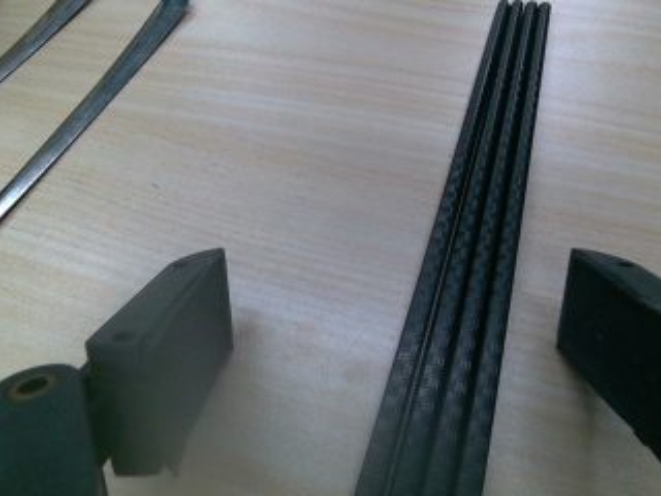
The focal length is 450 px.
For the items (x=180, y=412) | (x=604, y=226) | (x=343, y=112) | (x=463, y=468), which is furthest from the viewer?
(x=343, y=112)

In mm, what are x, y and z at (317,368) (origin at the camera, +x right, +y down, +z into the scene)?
(-3, 28, 103)

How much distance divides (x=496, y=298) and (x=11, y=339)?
0.117 metres

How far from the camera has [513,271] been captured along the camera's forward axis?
0.110 meters

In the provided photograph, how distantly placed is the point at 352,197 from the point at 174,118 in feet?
0.210

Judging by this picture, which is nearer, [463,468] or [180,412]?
[180,412]

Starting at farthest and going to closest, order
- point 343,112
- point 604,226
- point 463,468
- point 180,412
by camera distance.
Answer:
point 343,112
point 604,226
point 463,468
point 180,412

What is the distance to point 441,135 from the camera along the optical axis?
134mm

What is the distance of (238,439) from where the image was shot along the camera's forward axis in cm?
9.7

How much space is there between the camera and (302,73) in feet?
0.495

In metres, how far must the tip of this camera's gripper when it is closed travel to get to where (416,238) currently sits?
0.013

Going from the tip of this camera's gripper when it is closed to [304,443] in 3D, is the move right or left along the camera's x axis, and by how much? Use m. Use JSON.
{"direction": "left", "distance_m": 0.020}

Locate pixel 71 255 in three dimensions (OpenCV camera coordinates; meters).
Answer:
(-0.068, 0.002, 0.121)

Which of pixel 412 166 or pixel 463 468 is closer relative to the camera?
pixel 463 468

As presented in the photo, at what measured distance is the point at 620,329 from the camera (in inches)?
2.83

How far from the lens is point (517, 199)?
0.394 ft

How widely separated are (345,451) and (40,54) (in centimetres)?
16.7

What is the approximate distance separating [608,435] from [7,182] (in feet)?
0.555

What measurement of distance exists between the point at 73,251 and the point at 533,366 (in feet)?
0.392

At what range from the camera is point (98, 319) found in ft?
0.368

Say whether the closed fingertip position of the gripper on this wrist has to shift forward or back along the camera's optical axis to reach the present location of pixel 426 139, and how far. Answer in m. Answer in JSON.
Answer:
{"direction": "forward", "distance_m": 0.022}

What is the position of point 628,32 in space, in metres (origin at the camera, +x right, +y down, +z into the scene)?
(0.107, -0.077, 0.154)

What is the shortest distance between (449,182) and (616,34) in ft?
0.310

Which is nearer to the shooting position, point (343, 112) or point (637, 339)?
point (637, 339)

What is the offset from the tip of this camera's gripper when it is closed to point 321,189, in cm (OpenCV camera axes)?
(-1.7, -2.3, 1.6)

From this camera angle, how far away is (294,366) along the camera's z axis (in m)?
0.104

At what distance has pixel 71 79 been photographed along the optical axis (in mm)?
155
